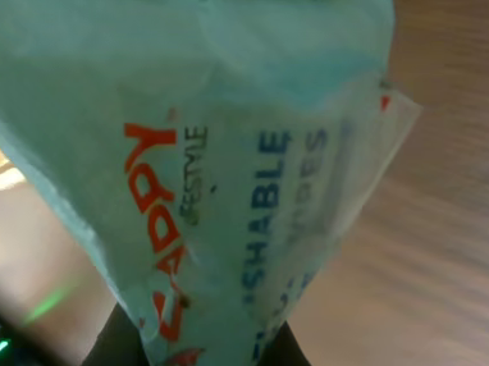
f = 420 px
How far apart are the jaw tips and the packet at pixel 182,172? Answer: 1.5 in.
